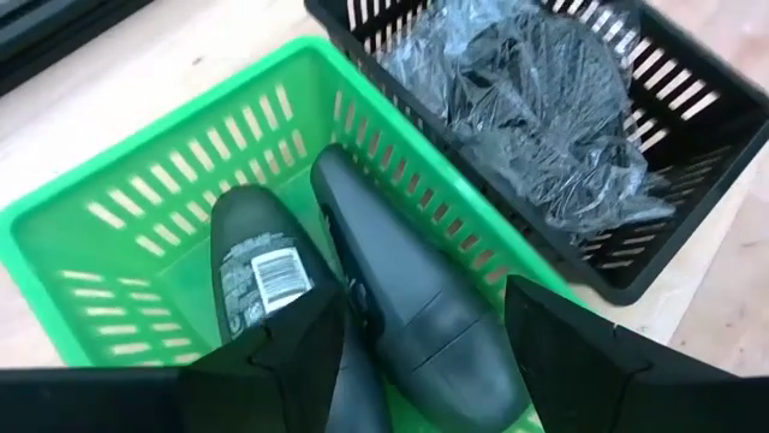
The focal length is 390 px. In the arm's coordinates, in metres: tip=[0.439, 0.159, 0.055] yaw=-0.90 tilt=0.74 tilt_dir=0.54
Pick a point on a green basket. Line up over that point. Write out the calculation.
Green basket: at (120, 206)
Where the gripper would land: (418, 294)
Gap right in the picture ~ -0.091 m
Gap up in the picture ~ 0.025 m
Picture right, in the arm's axes = (cos(yaw), sin(yaw)) = (cos(-0.90), sin(-0.90)) = (0.622, -0.783)
Picture up, in the arm's axes = (-sin(yaw), cos(yaw)) = (0.783, 0.622)
Move = gap right * picture right + gap up * picture up = -0.091 * (0.622, -0.783) + 0.025 * (0.783, 0.622) = (-0.037, 0.087) m
New position = tip + move = (0.439, 0.159) + (-0.037, 0.087) = (0.402, 0.246) m
Distance to move = sqrt((-0.037)**2 + 0.087**2) = 0.095 m
Lined up before moving (within 0.02 m)? 0.095 >= 0.02, so no
